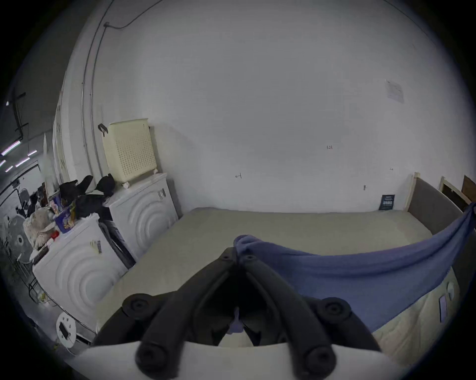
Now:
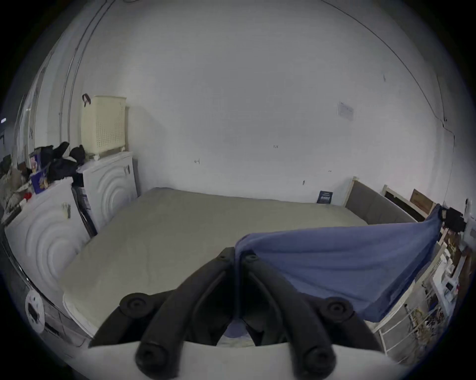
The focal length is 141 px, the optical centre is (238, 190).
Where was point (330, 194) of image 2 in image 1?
[392, 197]
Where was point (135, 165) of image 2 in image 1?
[171, 186]
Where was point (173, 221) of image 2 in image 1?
[214, 252]
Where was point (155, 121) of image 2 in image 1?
[184, 137]
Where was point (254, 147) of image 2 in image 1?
[303, 151]
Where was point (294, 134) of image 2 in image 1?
[348, 129]
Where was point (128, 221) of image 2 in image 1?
[165, 253]
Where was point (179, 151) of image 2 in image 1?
[216, 166]
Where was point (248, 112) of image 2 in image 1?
[289, 109]
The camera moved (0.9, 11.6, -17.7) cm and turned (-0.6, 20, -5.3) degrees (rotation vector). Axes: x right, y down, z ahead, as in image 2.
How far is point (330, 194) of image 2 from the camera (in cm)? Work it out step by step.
In image 1: (392, 197)
Lens distortion: too large to triangulate
Estimated depth ≈ 127.9 cm
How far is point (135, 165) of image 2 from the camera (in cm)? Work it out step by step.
In image 1: (171, 186)
Lens distortion: too large to triangulate
Estimated depth ≈ 114.5 cm
